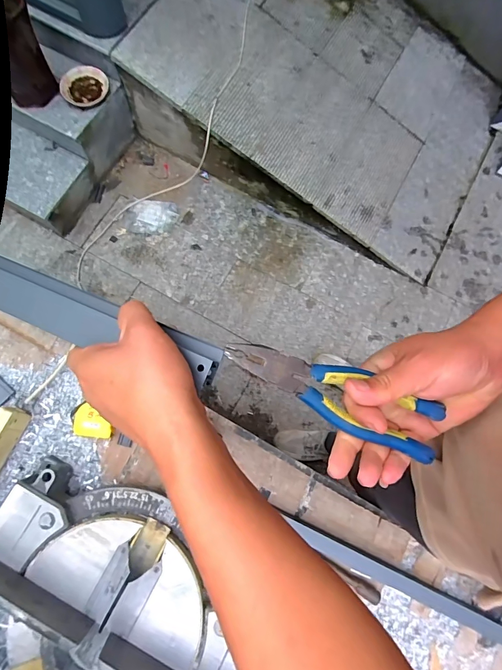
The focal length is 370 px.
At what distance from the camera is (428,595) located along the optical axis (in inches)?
24.17

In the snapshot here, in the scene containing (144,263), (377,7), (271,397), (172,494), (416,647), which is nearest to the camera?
(172,494)

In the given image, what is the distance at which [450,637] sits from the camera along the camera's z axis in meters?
0.638

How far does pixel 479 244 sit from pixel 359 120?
750mm

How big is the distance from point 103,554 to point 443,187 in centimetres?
185.4

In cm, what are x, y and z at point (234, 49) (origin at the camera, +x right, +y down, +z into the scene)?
(-6.6, -116.7, 150.1)

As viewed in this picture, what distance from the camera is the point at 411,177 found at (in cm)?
162.3

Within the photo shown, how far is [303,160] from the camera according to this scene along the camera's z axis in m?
1.482

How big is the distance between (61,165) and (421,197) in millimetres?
1545

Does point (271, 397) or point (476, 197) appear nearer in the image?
point (271, 397)

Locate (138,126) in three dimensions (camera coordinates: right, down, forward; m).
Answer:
(-0.508, -0.943, 1.657)

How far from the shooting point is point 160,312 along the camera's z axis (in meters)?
1.457

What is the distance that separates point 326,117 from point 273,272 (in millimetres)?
687

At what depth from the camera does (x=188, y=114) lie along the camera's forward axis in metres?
1.414

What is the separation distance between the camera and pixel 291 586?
222 millimetres

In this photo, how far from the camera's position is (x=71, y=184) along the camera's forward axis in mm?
1493

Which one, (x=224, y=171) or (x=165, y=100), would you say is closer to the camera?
(x=165, y=100)

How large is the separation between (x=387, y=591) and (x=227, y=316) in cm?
104.8

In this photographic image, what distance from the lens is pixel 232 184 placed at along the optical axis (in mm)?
1648

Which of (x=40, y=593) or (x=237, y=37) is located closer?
(x=40, y=593)

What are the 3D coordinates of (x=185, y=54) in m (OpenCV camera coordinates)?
(-0.253, -1.090, 1.427)

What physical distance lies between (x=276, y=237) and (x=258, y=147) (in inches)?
13.94

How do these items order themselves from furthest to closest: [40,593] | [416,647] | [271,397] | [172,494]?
[271,397]
[416,647]
[40,593]
[172,494]
